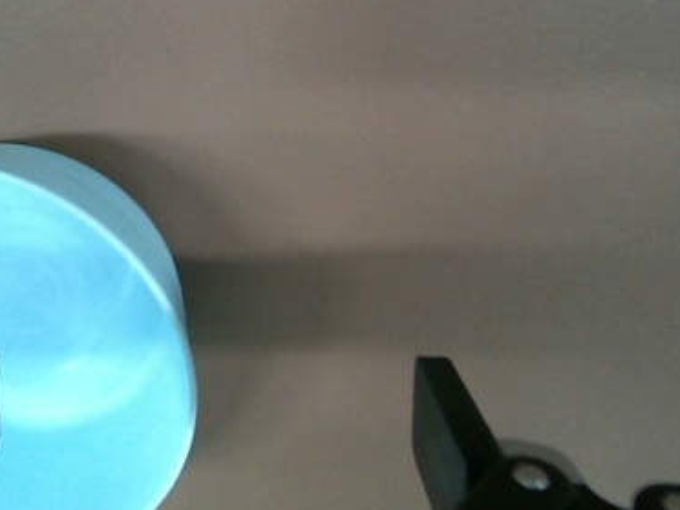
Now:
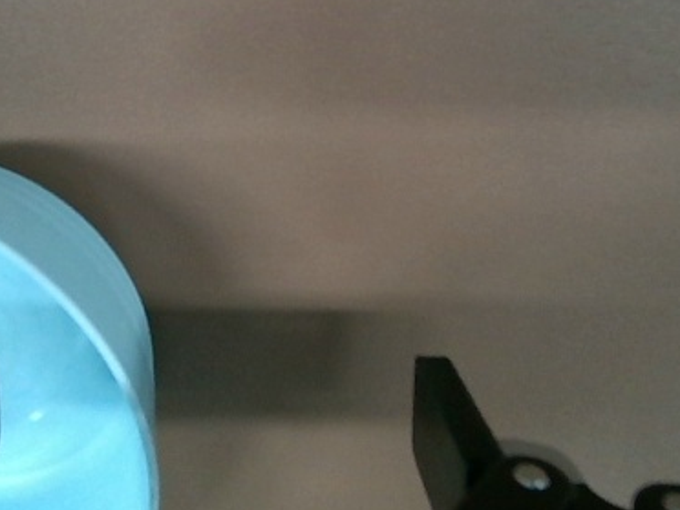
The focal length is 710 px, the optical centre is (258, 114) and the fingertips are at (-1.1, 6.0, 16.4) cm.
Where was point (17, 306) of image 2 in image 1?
[72, 268]
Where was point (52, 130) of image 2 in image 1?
[101, 121]
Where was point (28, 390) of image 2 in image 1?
[79, 337]
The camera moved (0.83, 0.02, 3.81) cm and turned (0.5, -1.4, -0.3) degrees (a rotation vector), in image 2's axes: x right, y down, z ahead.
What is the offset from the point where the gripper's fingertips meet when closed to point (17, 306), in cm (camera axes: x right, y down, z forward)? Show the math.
In image 1: (72, 268)
Lens distortion: small
With the camera's turn undone = (72, 268) rotated by (-0.5, 1.4, 0.3) degrees = (89, 273)
Disparity in x = 89 − 17 = 72 px
Pixels from centre = 89 − 258 = -169 px
Depth = (focal length × move right − pixels from centre × move ahead) / disparity = (710 × 0.83 − (-169) × 3.81) / 72 = (589.3 − (-643.89)) / 72 = 1233.19 / 72 = 17.1 cm
Right of the camera = (x − centre x) × depth / focal length = (17 − 258) × 17.1 / 710 = -5.8 cm
Down from the camera = (y − centre y) × depth / focal length = (306 − 114) × 17.1 / 710 = 4.6 cm
From the fingertips = (right, down, depth) − fingertips = (-5.8, 4.6, 17.1) − (-1.1, 6.0, 16.4) = (-4.7, -1.4, 0.7) cm
Between the fingers? maybe
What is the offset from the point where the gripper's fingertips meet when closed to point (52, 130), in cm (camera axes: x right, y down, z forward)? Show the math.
In image 1: (101, 121)
Lens distortion: small
With the camera's turn undone = (101, 121) rotated by (-0.5, 1.4, 0.3) degrees = (119, 126)
Disparity in x = 119 − 52 = 67 px
Pixels from centre = 119 − 258 = -139 px
Depth = (focal length × move right − pixels from centre × move ahead) / disparity = (710 × 0.83 − (-139) × 3.81) / 67 = (589.3 − (-529.59)) / 67 = 1118.89 / 67 = 16.7 cm
Right of the camera = (x − centre x) × depth / focal length = (52 − 258) × 16.7 / 710 = -4.8 cm
Down from the camera = (y − centre y) × depth / focal length = (130 − 114) × 16.7 / 710 = 0.4 cm
From the fingertips = (right, down, depth) − fingertips = (-4.8, 0.4, 16.7) − (-1.1, 6.0, 16.4) = (-3.7, -5.6, 0.3) cm
Between the fingers? no
